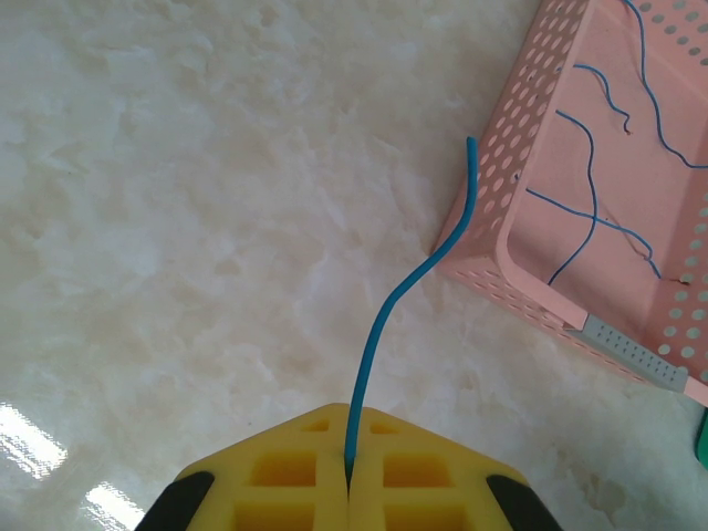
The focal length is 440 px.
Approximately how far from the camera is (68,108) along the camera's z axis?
22.7 centimetres

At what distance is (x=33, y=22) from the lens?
22.5cm

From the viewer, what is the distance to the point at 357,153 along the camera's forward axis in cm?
27.7

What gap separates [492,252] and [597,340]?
0.075 meters

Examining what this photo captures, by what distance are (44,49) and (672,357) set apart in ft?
1.447

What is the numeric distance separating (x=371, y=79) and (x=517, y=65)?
11.3 cm

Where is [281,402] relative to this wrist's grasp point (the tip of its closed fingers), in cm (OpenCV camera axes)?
(-3.8, 4.2, 15.7)

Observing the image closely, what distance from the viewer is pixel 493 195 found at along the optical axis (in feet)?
0.778

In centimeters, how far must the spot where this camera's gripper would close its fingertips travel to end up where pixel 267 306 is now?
16.6

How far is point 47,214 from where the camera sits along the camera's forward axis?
0.220 m

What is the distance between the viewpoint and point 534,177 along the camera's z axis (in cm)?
31.6

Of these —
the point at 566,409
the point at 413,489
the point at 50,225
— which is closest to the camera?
the point at 413,489

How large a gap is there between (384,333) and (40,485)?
195mm

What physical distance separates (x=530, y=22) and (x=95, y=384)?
1.258 feet

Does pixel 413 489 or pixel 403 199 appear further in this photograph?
pixel 403 199

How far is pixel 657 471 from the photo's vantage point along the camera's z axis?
337mm

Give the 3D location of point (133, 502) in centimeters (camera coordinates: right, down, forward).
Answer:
(-11.0, 12.0, 22.2)

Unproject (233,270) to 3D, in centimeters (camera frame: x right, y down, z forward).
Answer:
(-6.4, 0.1, 24.8)

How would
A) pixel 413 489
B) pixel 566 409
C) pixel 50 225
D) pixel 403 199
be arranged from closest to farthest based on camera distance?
1. pixel 413 489
2. pixel 50 225
3. pixel 403 199
4. pixel 566 409

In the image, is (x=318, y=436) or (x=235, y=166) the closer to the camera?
(x=318, y=436)

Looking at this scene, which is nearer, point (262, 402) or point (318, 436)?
point (318, 436)

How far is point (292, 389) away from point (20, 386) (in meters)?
0.136

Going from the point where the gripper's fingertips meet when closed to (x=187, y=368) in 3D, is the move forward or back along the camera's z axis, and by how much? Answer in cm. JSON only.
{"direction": "forward", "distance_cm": 14.2}

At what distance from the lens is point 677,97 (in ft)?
1.214

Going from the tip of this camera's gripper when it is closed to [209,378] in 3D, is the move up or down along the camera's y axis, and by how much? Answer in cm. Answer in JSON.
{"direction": "down", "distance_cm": 2.6}

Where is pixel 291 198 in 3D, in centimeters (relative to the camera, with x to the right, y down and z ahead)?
(-3.3, -4.2, 26.1)

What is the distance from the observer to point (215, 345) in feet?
0.792
